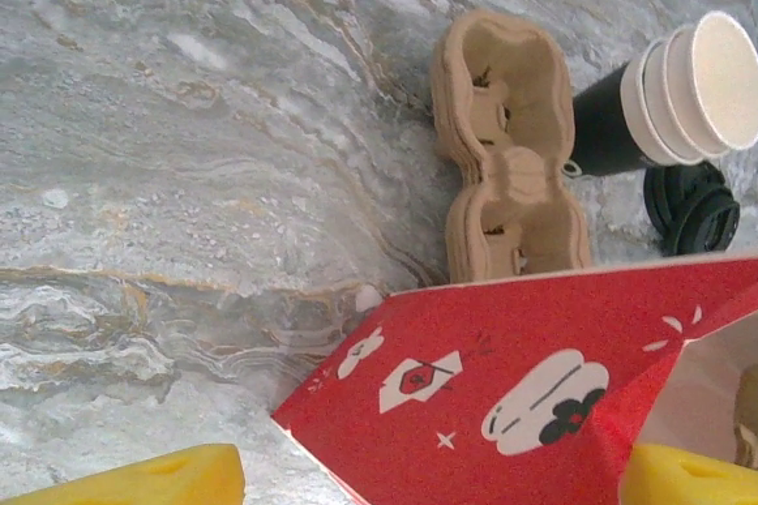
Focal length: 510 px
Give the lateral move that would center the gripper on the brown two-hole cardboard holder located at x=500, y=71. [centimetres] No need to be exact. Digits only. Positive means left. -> -5
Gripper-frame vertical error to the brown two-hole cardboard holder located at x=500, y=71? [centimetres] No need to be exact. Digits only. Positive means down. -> -5
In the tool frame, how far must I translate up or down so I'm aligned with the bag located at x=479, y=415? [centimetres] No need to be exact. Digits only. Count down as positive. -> 3
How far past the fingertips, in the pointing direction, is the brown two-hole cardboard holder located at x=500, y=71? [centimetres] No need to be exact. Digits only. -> 33
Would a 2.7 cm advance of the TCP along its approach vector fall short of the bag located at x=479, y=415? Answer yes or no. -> yes
